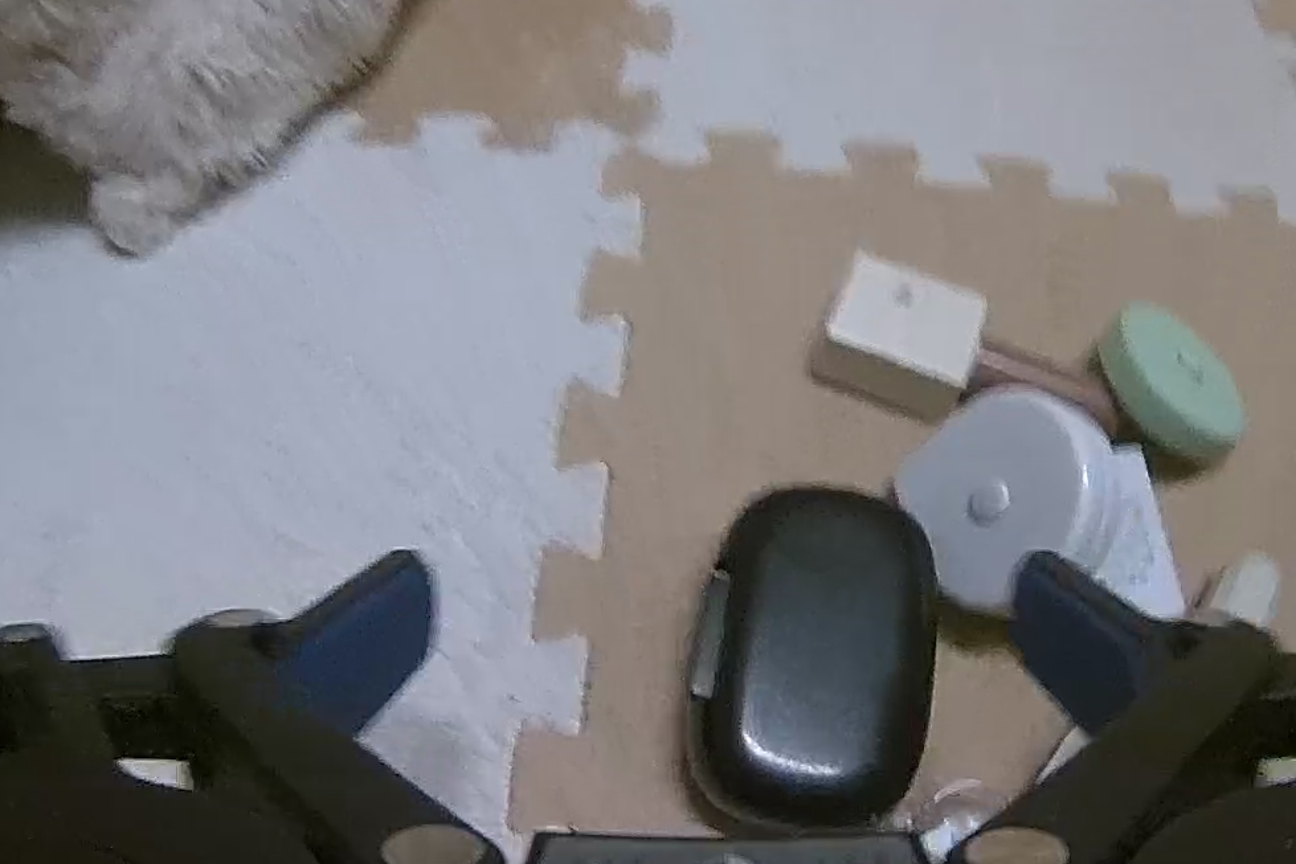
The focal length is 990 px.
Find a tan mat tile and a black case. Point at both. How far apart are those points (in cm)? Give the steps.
Tan mat tile: pixel (727, 218), depth ~ 30.5 cm
Black case: pixel (812, 674), depth ~ 19.3 cm
Offset across the image ~ 10.6 cm
Depth offset = 30.5 - 19.3 = 11.2 cm
Straight-line distance = sqrt(offset across the image**2 + depth offset**2) = sqrt(10.6**2 + 11.2**2) = 15.4 cm
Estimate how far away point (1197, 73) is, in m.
0.371
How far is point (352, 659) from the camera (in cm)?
11.5
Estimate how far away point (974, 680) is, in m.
0.224
